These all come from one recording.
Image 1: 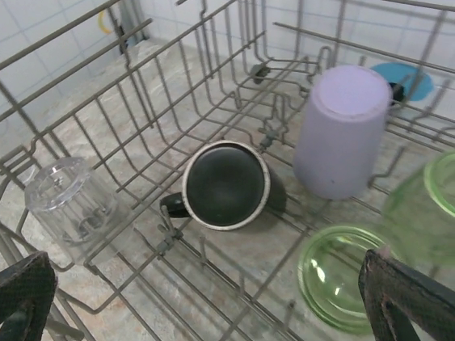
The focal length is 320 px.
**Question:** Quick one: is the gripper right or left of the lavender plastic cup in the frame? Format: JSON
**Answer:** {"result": "left"}

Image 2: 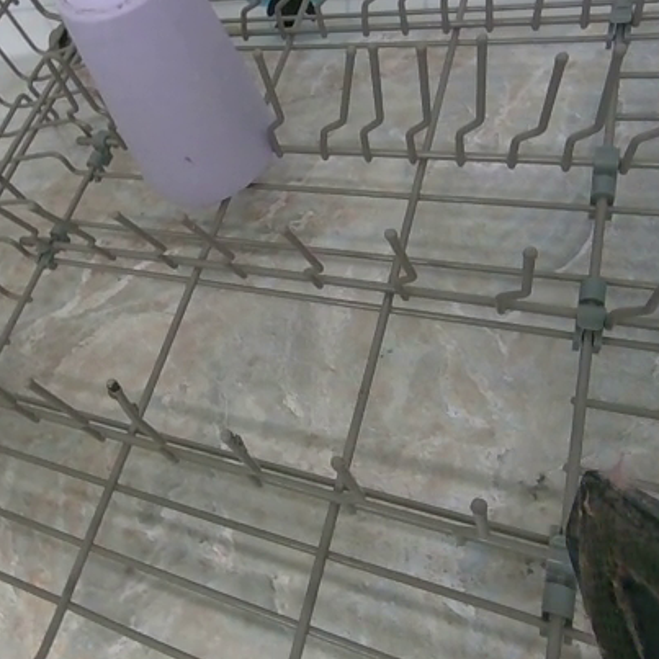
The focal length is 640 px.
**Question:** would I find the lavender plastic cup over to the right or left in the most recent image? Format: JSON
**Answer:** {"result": "left"}

